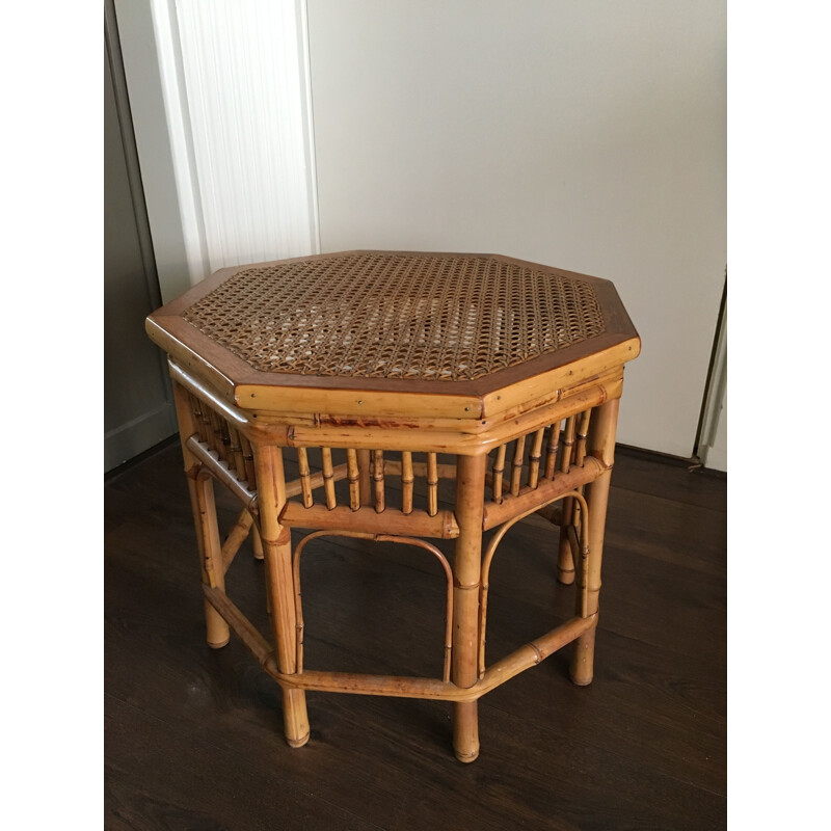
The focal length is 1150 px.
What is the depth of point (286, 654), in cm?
122.9
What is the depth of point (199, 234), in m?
1.73
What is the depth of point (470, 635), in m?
1.19
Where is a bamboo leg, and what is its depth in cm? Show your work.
Pixel: (467, 599)
Endpoints: (463, 759), (470, 456)
Size in pixels = sqrt((470 - 463)**2 + (759 - 456)**2) = 303 px
Actual size ~ 30.9 cm
Depth = focal length * actual size / size in pixels = 1150 * 30.9 / 303 = 117.3 cm
